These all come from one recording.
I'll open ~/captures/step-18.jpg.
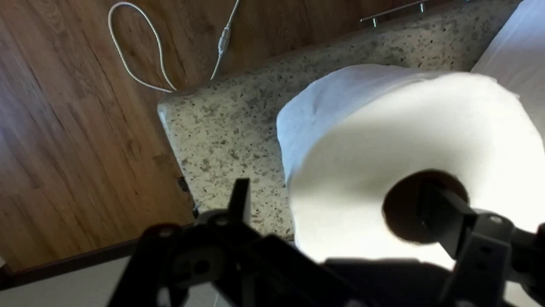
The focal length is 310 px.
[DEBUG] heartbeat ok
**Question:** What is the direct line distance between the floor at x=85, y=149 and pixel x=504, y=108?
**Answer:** approximately 53.4 inches

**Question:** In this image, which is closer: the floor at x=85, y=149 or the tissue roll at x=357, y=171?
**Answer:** the tissue roll

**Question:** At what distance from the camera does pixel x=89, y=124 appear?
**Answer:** approximately 46.3 inches

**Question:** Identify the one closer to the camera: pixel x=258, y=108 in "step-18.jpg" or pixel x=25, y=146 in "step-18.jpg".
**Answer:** pixel x=258, y=108 in "step-18.jpg"

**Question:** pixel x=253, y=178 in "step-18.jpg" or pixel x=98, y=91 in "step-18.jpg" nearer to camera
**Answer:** pixel x=253, y=178 in "step-18.jpg"

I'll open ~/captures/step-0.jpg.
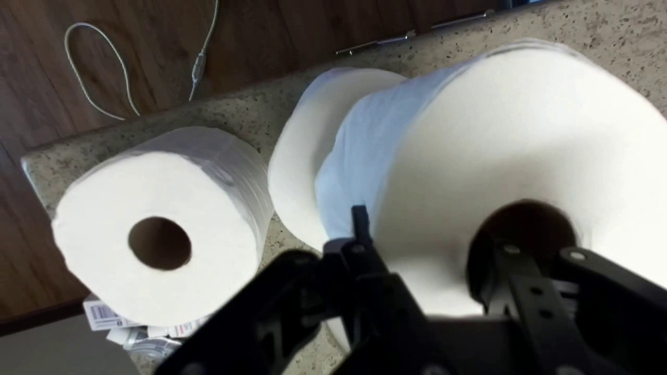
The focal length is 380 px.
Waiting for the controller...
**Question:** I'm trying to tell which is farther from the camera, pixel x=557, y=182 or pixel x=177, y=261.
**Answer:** pixel x=177, y=261

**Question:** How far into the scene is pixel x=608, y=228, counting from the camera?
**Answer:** approximately 5.4 inches

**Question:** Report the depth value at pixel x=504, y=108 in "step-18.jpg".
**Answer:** approximately 5.4 inches

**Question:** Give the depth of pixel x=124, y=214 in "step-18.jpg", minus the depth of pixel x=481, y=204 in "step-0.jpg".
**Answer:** 45.9 inches

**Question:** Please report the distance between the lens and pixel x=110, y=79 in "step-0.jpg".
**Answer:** approximately 46.1 inches

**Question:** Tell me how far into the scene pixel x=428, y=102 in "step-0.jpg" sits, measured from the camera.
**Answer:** approximately 5.0 inches

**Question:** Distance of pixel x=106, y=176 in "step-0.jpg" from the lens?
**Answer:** approximately 9.7 inches

